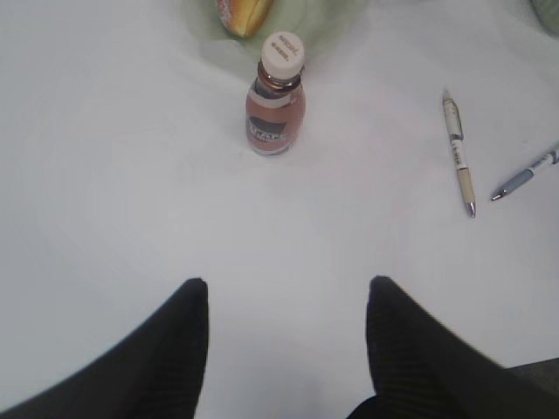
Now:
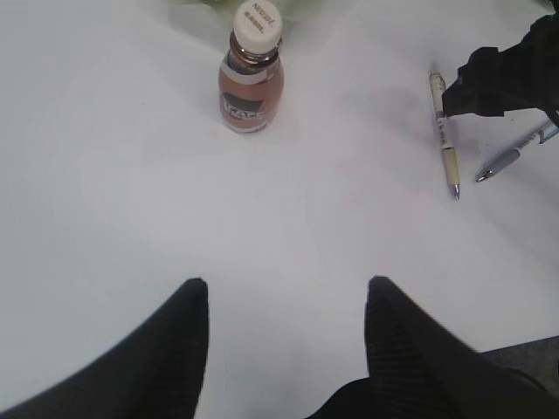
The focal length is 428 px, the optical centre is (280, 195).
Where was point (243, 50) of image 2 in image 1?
[269, 76]
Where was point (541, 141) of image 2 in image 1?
[553, 162]
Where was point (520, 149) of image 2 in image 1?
[533, 169]
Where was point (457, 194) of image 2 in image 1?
[473, 212]
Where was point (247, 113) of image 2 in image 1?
[272, 136]
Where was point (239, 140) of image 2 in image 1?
[263, 162]
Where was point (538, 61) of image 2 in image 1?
moved
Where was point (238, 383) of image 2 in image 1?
[262, 394]
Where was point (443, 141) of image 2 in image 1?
[457, 162]
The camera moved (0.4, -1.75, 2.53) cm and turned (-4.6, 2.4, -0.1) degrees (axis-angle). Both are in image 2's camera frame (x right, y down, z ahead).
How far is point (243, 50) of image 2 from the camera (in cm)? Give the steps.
Match in image 1: (269, 76)
Lens distortion: small
Corrected for the turn = (269, 76) rotated by (4.6, -2.4, 0.1) degrees = (251, 38)
Disparity in y = 38 - 50 = -12 px
Pixels from centre = 38 - 195 = -157 px
Depth = (focal length * move down - pixels from centre * move ahead) / disparity = (428 * (-1.75) - (-157) * 2.53) / (-12) = (-749 - (-397.21)) / (-12) = -351.79 / (-12) = 29.3 cm
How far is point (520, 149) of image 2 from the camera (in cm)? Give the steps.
Match in image 1: (533, 169)
Lens distortion: small
Corrected for the turn = (533, 169) rotated by (4.6, -2.4, 0.1) degrees = (511, 136)
Disparity in y = 136 - 149 = -13 px
Pixels from centre = 136 - 195 = -59 px
Depth = (focal length * move down - pixels from centre * move ahead) / disparity = (428 * (-1.75) - (-59) * 2.53) / (-13) = (-749 - (-149.27)) / (-13) = -599.73 / (-13) = 46.1 cm
